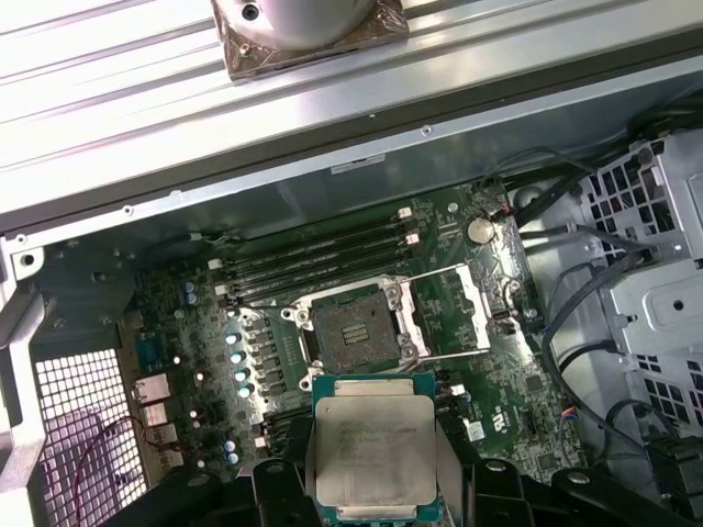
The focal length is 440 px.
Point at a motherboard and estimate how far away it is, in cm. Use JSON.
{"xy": [413, 284], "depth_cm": 33.6}
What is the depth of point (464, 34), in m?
0.37
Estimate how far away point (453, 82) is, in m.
0.36
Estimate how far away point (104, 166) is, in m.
0.36
